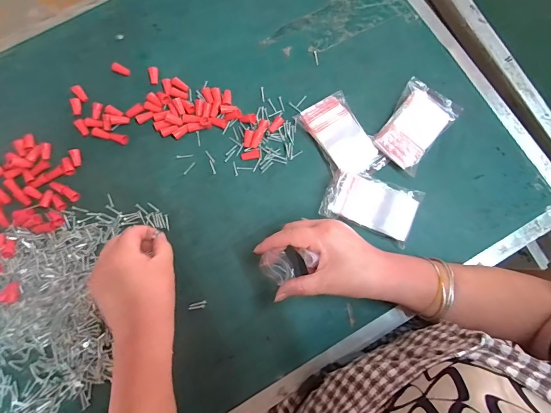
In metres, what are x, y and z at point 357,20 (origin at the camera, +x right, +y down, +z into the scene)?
(0.118, -0.267, 0.456)

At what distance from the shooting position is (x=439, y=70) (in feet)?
1.397

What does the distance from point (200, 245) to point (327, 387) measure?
0.700 feet

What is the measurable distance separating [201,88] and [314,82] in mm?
153

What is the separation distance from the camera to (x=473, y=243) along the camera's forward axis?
39.7 centimetres

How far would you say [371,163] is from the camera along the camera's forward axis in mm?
412

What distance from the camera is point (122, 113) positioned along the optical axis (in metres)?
0.458

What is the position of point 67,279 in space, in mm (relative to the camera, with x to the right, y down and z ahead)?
(-245, 85, 432)

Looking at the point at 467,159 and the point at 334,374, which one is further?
the point at 467,159

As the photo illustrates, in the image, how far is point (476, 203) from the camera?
0.404m

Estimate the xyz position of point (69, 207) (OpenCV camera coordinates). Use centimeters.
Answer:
(-25.9, -0.1, 45.1)

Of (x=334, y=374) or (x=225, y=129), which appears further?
(x=225, y=129)

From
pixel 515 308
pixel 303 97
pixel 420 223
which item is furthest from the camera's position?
pixel 303 97

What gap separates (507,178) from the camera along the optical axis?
0.403m

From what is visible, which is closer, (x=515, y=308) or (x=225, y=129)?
(x=515, y=308)

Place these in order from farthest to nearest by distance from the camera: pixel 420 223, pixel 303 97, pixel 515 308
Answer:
pixel 303 97 > pixel 420 223 > pixel 515 308

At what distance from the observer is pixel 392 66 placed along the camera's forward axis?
17.23 inches

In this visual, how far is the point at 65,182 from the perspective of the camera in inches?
17.93

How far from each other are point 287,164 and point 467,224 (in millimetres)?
234

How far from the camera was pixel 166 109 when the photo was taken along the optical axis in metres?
0.450

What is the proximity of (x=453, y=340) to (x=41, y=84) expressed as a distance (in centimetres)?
58.8

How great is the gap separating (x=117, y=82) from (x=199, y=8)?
0.159 metres

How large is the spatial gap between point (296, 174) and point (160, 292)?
0.663 ft
